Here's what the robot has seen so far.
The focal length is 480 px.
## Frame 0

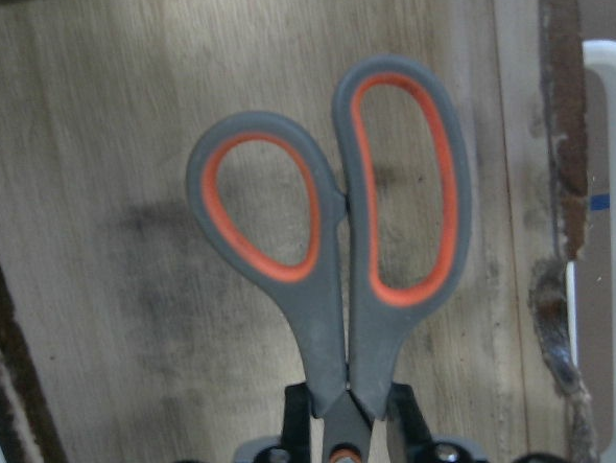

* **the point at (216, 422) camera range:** 221 millimeters
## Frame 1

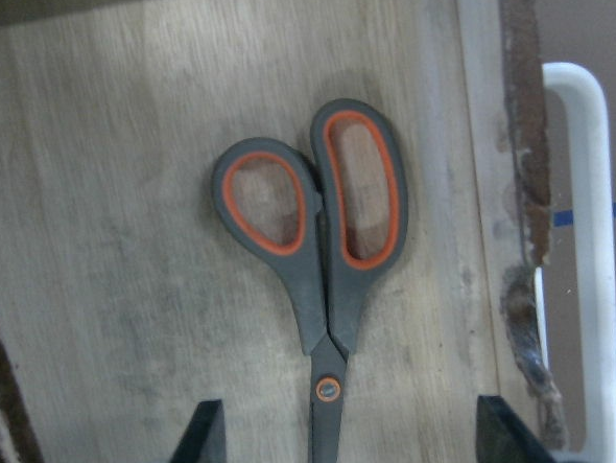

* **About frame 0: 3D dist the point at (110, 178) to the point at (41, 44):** 56 millimeters
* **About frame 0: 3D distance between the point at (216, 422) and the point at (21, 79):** 166 millimeters
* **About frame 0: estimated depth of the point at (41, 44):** 187 millimeters
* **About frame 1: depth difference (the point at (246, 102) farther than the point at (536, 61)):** 41 millimeters
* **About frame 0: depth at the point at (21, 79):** 190 millimeters
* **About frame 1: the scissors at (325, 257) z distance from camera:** 218 millimeters
